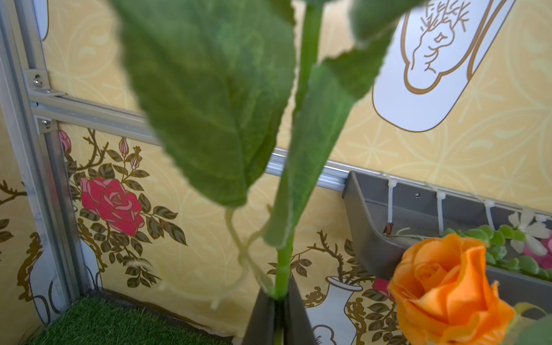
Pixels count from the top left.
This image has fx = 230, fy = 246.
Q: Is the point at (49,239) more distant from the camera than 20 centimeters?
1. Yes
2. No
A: 1.
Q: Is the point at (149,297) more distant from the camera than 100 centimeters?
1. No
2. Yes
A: 1.
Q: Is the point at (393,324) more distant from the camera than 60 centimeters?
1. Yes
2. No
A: 2.
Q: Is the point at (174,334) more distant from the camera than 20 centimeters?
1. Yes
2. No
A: 1.
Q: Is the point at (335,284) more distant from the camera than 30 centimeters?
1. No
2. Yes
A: 2.
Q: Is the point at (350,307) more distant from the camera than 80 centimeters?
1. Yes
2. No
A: 2.
